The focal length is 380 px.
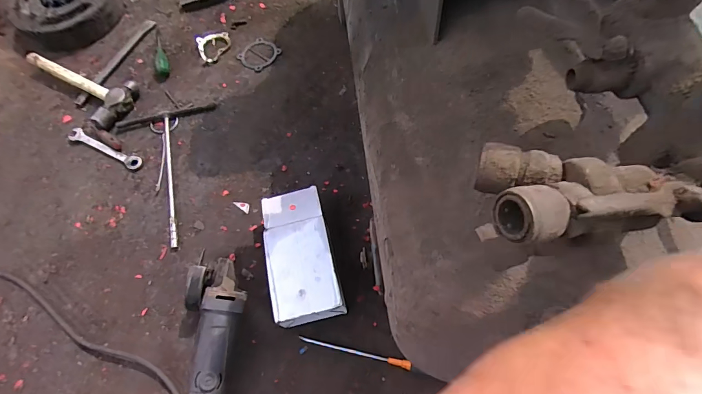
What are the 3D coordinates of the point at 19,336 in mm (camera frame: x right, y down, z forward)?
(-541, 227, 617)

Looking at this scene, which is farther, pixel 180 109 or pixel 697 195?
pixel 180 109

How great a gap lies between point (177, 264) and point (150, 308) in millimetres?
81

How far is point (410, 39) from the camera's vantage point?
0.354m

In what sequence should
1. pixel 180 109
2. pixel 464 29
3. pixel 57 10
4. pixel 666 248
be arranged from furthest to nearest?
pixel 57 10, pixel 180 109, pixel 464 29, pixel 666 248

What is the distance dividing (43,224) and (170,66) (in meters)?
0.429

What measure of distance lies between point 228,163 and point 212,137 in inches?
2.96

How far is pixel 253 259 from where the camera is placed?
2.163 feet

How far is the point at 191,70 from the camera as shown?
2.898 ft

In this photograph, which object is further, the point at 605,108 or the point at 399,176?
the point at 399,176

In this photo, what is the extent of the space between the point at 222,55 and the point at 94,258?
52.3 centimetres

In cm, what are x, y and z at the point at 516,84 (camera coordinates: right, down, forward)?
(12.3, -8.3, 28.1)

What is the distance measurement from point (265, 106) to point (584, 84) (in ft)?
2.344

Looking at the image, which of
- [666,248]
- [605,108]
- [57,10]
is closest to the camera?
[666,248]

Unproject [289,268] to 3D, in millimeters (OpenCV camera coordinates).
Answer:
(-96, 111, 589)

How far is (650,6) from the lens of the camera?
188mm

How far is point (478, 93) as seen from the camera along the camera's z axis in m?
0.290

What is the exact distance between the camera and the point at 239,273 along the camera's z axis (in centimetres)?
65.0

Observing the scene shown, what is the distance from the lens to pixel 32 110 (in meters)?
0.861

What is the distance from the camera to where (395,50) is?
365mm

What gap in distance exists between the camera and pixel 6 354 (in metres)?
0.614

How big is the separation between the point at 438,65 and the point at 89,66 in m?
0.918

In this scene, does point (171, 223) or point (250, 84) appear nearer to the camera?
point (171, 223)
